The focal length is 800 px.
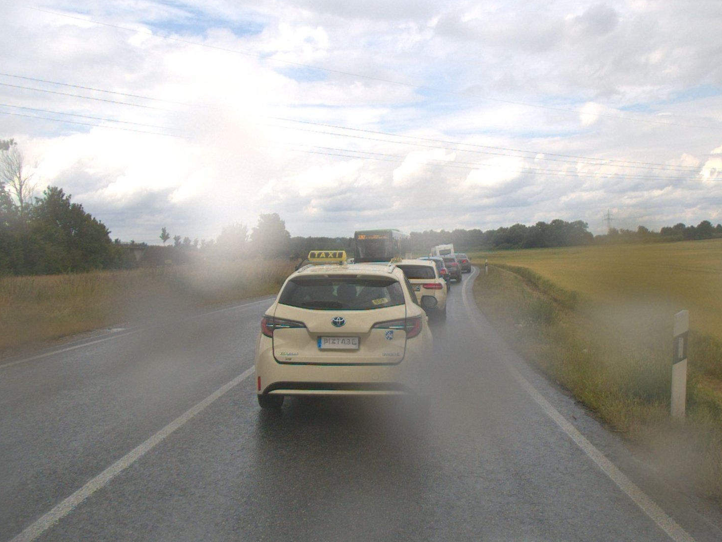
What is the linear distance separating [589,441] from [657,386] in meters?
1.84

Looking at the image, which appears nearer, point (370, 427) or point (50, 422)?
point (370, 427)

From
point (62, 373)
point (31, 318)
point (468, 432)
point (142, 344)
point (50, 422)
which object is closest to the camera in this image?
point (468, 432)

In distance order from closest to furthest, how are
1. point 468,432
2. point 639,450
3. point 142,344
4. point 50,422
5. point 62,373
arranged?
point 639,450, point 468,432, point 50,422, point 62,373, point 142,344

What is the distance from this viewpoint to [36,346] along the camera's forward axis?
14.4 m

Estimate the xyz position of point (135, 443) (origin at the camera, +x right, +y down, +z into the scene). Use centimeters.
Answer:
(-185, 134, 665)

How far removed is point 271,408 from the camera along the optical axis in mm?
7499

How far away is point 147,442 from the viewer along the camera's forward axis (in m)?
6.62

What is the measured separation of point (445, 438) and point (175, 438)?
2384 millimetres

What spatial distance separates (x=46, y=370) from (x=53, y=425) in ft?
12.4

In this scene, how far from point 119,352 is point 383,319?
7.40 m

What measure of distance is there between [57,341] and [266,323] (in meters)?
9.18

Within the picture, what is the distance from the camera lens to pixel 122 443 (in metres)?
6.63

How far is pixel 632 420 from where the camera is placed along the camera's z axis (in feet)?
23.8

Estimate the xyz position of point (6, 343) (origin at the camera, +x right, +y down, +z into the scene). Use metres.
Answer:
(-6.22, 1.20, 14.30)

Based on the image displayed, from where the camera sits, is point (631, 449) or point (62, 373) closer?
point (631, 449)

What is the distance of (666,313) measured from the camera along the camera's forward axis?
2323 centimetres

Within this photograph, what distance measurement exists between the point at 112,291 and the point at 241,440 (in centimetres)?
2576

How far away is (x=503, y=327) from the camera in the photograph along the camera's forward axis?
17.1 metres

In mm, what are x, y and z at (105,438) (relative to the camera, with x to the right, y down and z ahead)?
(-2166, 1352, 6904)

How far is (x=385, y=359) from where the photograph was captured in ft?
23.3

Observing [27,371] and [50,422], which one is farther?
[27,371]

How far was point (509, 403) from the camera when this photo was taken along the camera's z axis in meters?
8.58
